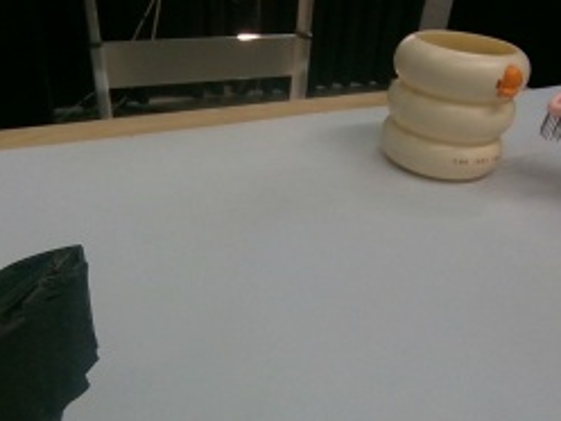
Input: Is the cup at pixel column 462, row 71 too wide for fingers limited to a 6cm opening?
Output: yes
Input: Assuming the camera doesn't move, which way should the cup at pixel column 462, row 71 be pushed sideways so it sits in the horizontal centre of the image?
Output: left
